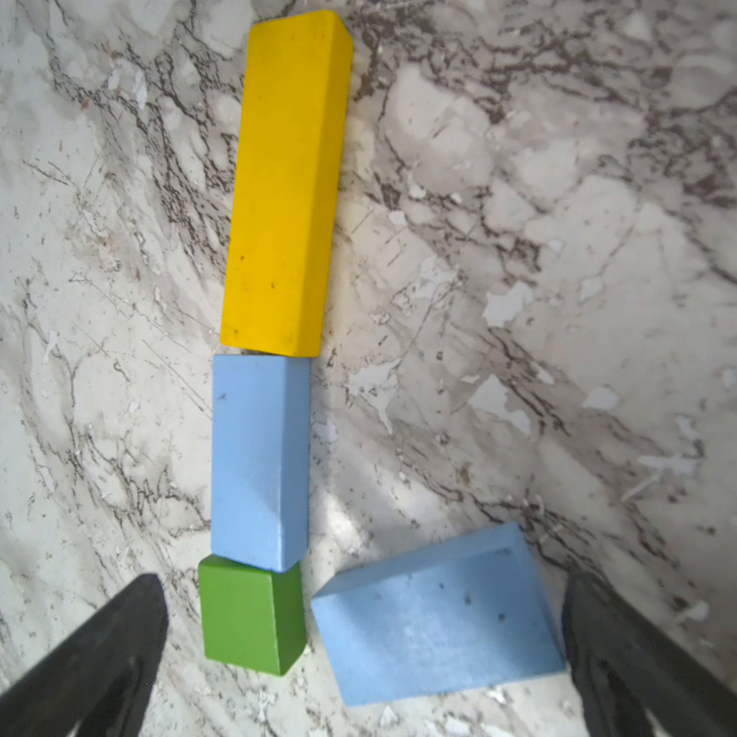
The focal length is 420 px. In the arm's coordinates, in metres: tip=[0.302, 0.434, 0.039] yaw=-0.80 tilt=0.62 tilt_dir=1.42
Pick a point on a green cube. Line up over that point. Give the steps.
Green cube: at (250, 612)
Going straight down, the gripper lands at: (381, 569)
Error right in the picture ≈ -0.042 m
Error up in the picture ≈ -0.020 m
Picture right, in the arm's axes = (cos(yaw), sin(yaw)) = (cos(-0.80), sin(-0.80)) = (0.697, -0.717)
Picture up, in the arm's axes = (-sin(yaw), cos(yaw)) = (0.717, 0.697)
Move = error right × picture right + error up × picture up = -0.042 × (0.697, -0.717) + (-0.020) × (0.717, 0.697) = (-0.044, 0.016) m
Target = tip + move = (0.302, 0.434) + (-0.044, 0.016) = (0.258, 0.450) m
Distance to move = √((-0.044)² + 0.016²) = 0.047 m
Lined up already (within 0.02 m)? 0.047 ≥ 0.02, so no
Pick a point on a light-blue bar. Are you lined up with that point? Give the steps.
Light-blue bar: at (260, 459)
Going straight down, the gripper lands at: (381, 569)
Error right in the picture ≈ -0.038 m
Error up in the picture ≈ 0.024 m
Picture right, in the arm's axes = (cos(yaw), sin(yaw)) = (cos(-0.80), sin(-0.80)) = (0.697, -0.717)
Picture up, in the arm's axes = (-sin(yaw), cos(yaw)) = (0.717, 0.697)
Move = error right × picture right + error up × picture up = -0.038 × (0.697, -0.717) + 0.024 × (0.717, 0.697) = (-0.009, 0.044) m
Target = tip + move = (0.302, 0.434) + (-0.009, 0.044) = (0.293, 0.478) m
Distance to move = √((-0.009)² + 0.044²) = 0.045 m
Lined up (within 0.02 m)? 0.045 ≥ 0.02, so no
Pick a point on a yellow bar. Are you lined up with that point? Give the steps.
Yellow bar: at (286, 185)
Going straight down, the gripper lands at: (381, 569)
Error right in the picture ≈ -0.028 m
Error up in the picture ≈ 0.099 m
Picture right, in the arm's axes = (cos(yaw), sin(yaw)) = (cos(-0.80), sin(-0.80)) = (0.697, -0.717)
Picture up, in the arm's axes = (-sin(yaw), cos(yaw)) = (0.717, 0.697)
Move = error right × picture right + error up × picture up = -0.028 × (0.697, -0.717) + 0.099 × (0.717, 0.697) = (0.051, 0.089) m
Target = tip + move = (0.302, 0.434) + (0.051, 0.089) = (0.353, 0.523) m
Distance to move = √(0.051² + 0.089²) = 0.103 m
Lined up (within 0.02 m)? 0.103 ≥ 0.02, so no
